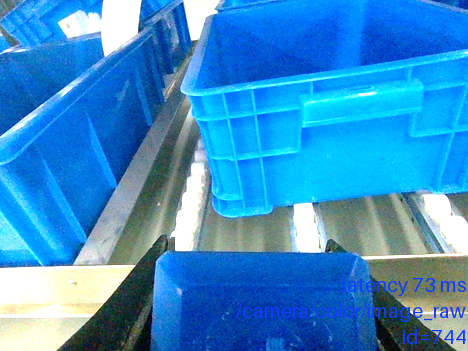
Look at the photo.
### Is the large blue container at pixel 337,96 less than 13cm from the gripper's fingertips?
no

